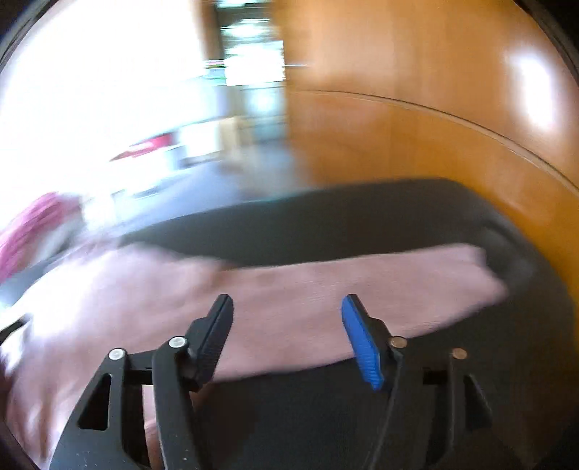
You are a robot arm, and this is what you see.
the depth at the tabletop at (361, 217) (centimeters)? Return JSON.
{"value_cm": 34.1}
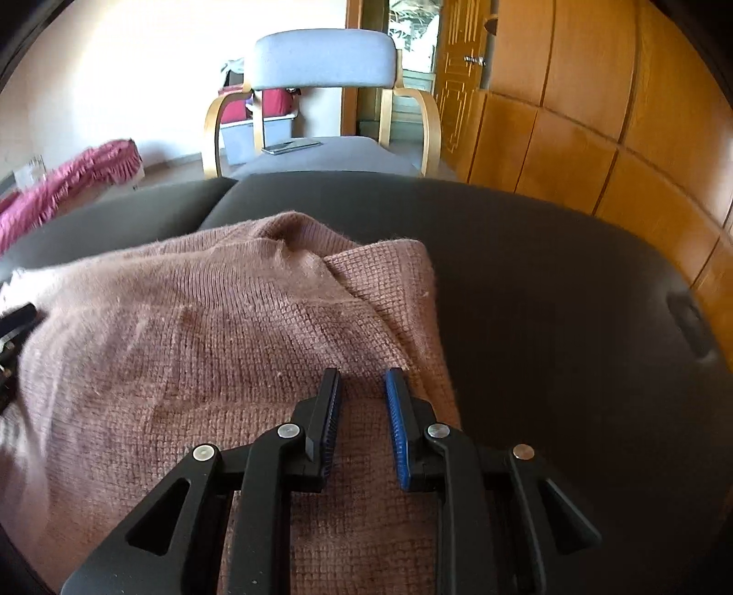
the depth at the point at (392, 394) (centimeters)? Return JSON.
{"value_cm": 10.0}
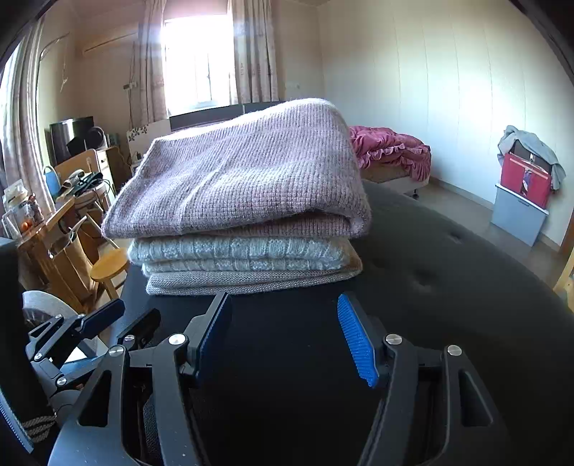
the depth at the point at (127, 289) (centimeters)? Return JSON.
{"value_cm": 23.9}
